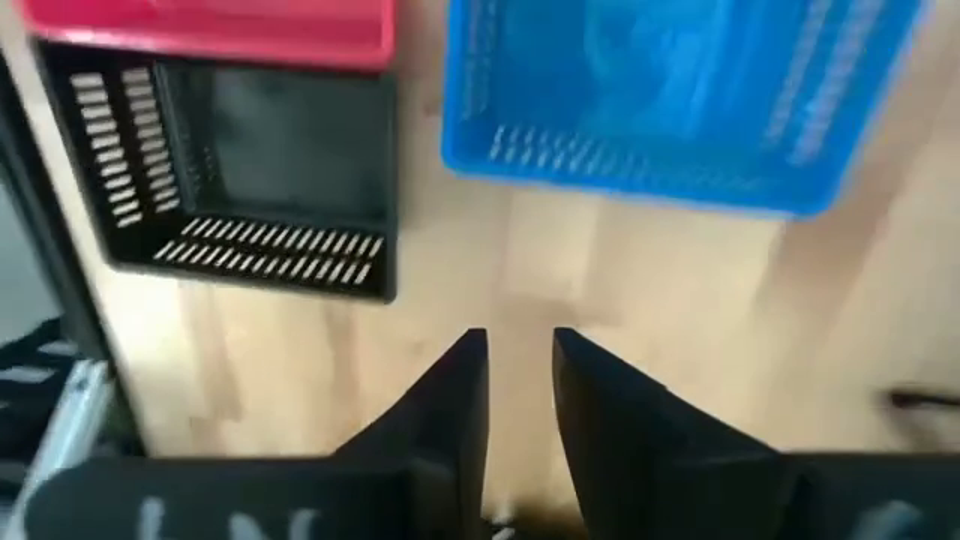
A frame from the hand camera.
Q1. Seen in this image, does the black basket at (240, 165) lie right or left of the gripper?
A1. left

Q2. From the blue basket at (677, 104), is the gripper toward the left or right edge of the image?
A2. left

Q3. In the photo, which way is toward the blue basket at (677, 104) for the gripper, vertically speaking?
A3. up

